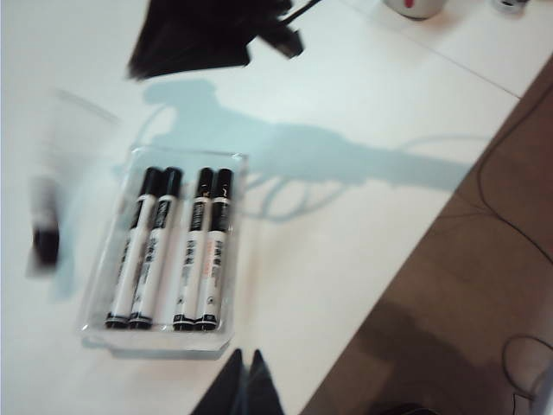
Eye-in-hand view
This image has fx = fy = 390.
the point at 521,150 camera depth	158.4 cm
the point at 62,301 depth	30.3 cm
the point at 381,86 depth value	49.2 cm
